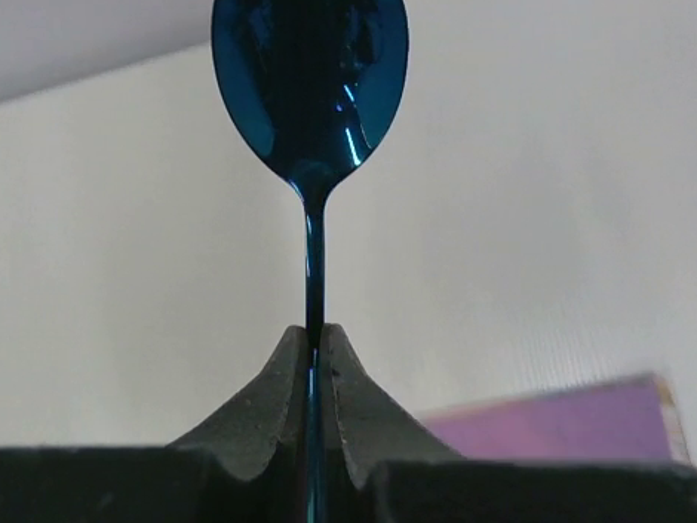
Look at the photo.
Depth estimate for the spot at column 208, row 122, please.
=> 39 cm
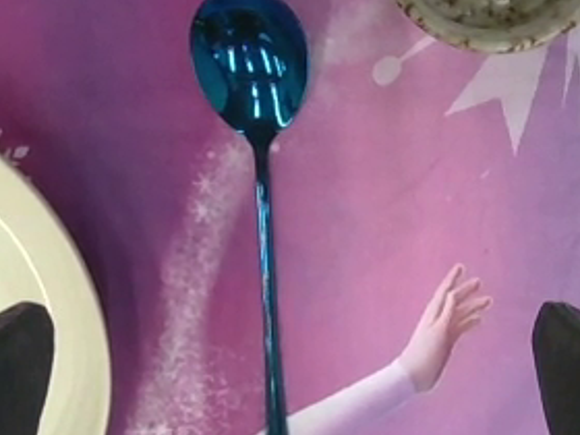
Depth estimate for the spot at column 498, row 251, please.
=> 28 cm
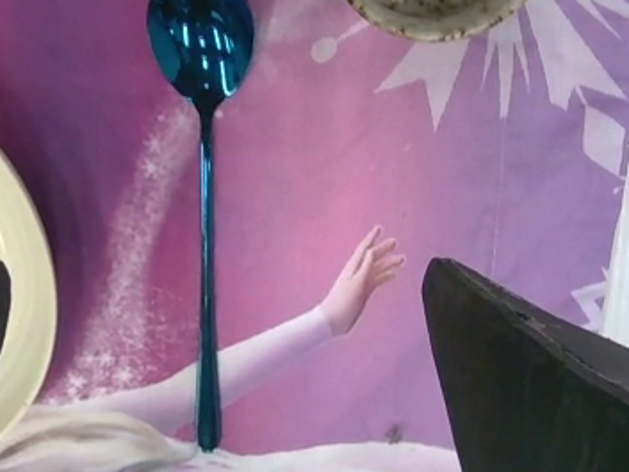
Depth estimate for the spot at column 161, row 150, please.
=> 27 cm
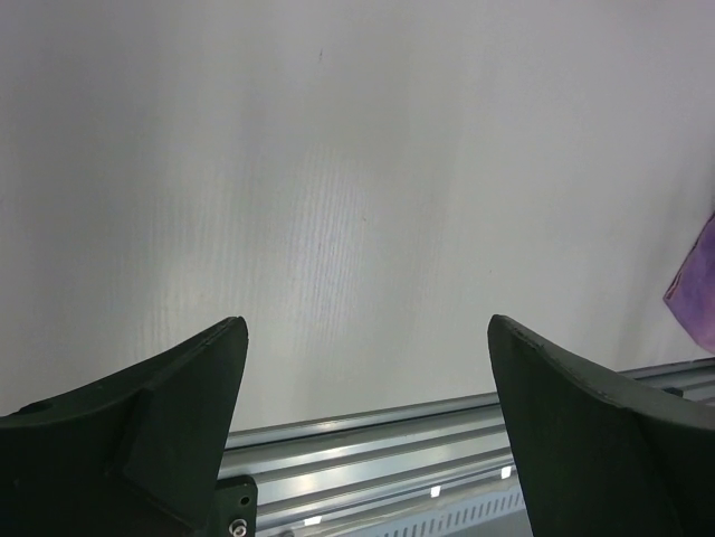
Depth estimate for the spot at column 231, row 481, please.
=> 33 cm
